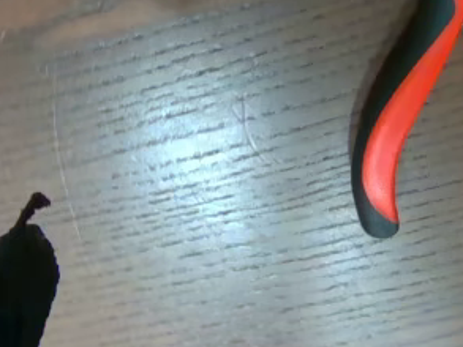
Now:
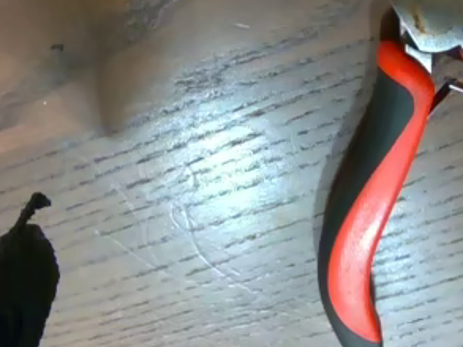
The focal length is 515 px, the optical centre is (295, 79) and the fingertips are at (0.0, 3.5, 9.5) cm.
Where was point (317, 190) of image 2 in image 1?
[358, 90]
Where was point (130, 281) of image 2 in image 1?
[184, 163]
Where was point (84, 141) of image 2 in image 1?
[168, 28]
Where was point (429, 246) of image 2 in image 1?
[443, 149]
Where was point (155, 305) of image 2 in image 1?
[202, 188]
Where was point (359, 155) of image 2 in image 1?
[400, 56]
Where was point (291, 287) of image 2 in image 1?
[323, 179]
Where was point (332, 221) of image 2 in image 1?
[367, 120]
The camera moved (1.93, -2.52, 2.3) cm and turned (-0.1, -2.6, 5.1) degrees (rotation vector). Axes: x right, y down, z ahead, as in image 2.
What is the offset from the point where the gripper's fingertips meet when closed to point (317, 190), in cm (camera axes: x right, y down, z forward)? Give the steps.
Match in image 1: (358, 90)
Lens distortion: small
Corrected for the turn = (358, 90) rotated by (0.1, 2.6, -5.1) degrees = (383, 82)
Disparity in y = 82 - 190 = -108 px
Pixels from centre = 82 - 79 = 3 px
Depth = (focal length * move down - pixels from centre * move ahead) / disparity = (515 * (-2.52) - 3 * 2.3) / (-108) = (-1297.8 - 6.9) / (-108) = -1304.7 / (-108) = 12.1 cm
Right of the camera = (x - centre x) * depth / focal length = (317 - 295) * 12.1 / 515 = 0.5 cm
Down from the camera = (y - centre y) * depth / focal length = (190 - 79) * 12.1 / 515 = 2.6 cm
Offset = (right, down, depth) - fingertips = (0.5, 2.6, 12.1) - (0.0, 3.5, 9.5) = (0.5, -0.9, 2.6) cm
Would the fingertips close on that exact spot? no
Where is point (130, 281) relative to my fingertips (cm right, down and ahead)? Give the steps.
Match in image 1: (184, 163)
Lens distortion: small
Corrected for the turn = (184, 163) rotated by (0.1, 2.6, -5.1) degrees = (216, 170)
Disparity in y = 170 - 281 = -111 px
Pixels from centre = 170 - 79 = 91 px
Depth = (focal length * move down - pixels from centre * move ahead) / disparity = (515 * (-2.52) - 91 * 2.3) / (-111) = (-1297.8 - 209.3) / (-111) = -1507.1 / (-111) = 13.6 cm
Right of the camera = (x - centre x) * depth / focal length = (130 - 295) * 13.6 / 515 = -4.4 cm
Down from the camera = (y - centre y) * depth / focal length = (281 - 79) * 13.6 / 515 = 5.3 cm
Offset = (right, down, depth) - fingertips = (-4.4, 5.3, 13.6) - (0.0, 3.5, 9.5) = (-4.4, 1.8, 4.1) cm
Would the fingertips close on that exact spot? no
